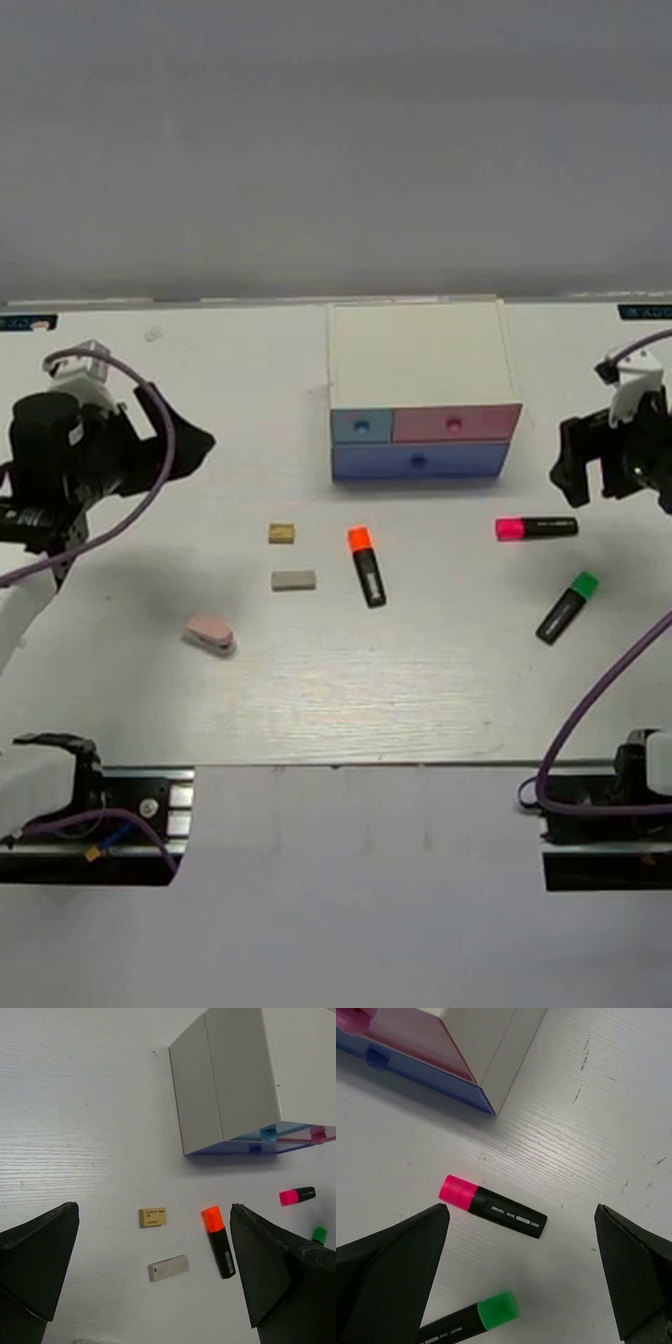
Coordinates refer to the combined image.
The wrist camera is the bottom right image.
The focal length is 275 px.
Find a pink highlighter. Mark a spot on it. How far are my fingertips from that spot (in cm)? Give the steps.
Where the fingertips would meet: at (521, 1210), depth ≈ 14.9 cm
Pink highlighter: at (492, 1207), depth ≈ 25.9 cm
Forward = object depth - fingertip depth = 25.9 - 14.9 = 11.0 cm
Right of the fingertips ≈ -3.1 cm
Down from the fingertips ≈ 0.9 cm
Total distance = √(forward² + right² + down²) = √(11.0² + (-3.1)² + 0.9²) = 11.5 cm
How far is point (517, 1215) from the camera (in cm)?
25.9
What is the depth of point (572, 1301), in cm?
26.7
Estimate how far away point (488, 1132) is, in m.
0.279
